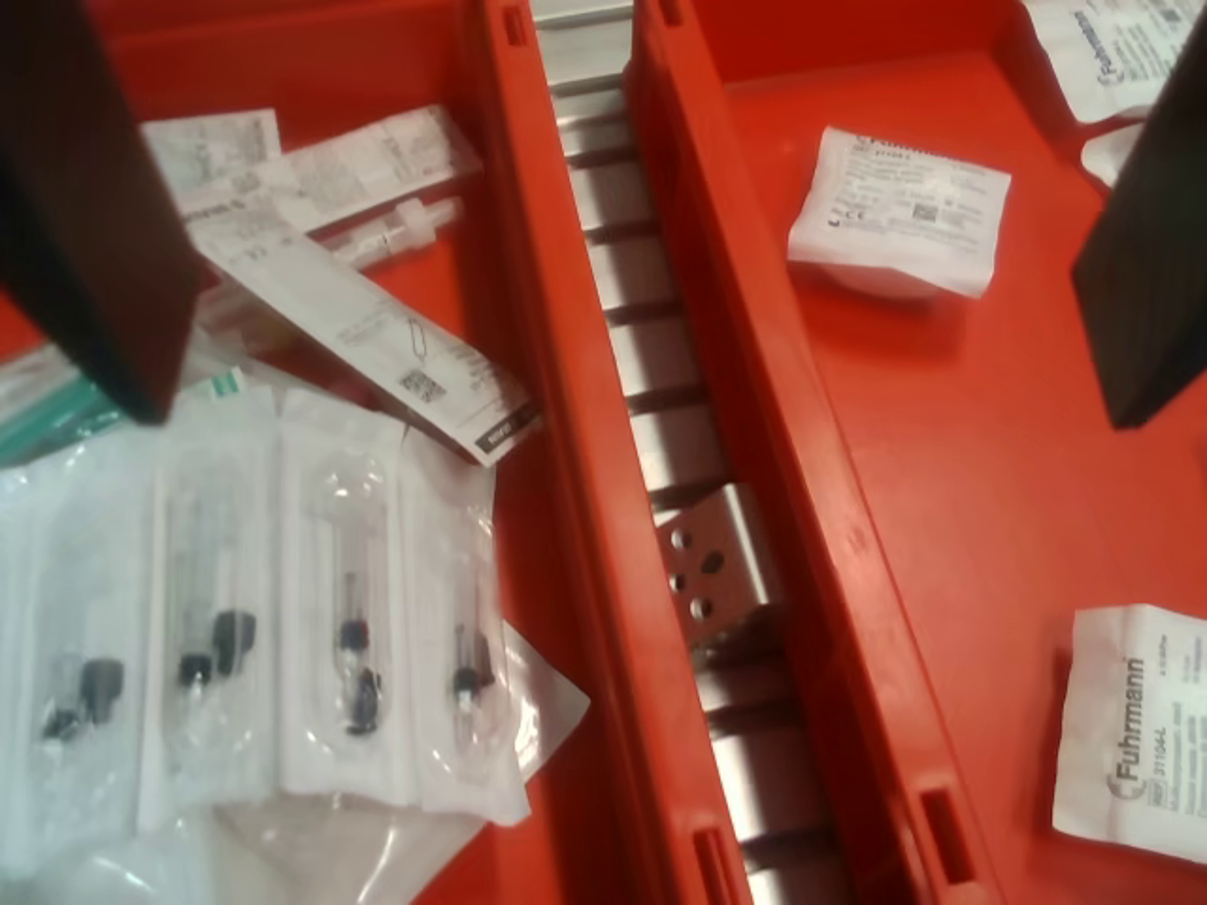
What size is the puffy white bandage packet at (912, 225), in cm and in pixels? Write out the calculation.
Real size ≈ 6.8 cm
Endpoints: (806, 198), (994, 247)
Apparent size = √((994 − 806)² + (247 − 198)²) = 194 px
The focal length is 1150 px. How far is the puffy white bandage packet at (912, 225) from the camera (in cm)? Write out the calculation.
Depth = focal length × real size ÷ apparent size = 1150 × 6.8 ÷ 194 = 40.3 cm
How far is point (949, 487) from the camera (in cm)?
40.0
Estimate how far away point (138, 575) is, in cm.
32.4
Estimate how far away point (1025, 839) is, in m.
0.343
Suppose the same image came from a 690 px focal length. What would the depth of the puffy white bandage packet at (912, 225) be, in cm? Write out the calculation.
Depth = focal length × real size ÷ apparent size = 690 × 6.8 ÷ 194 = 24.2 cm
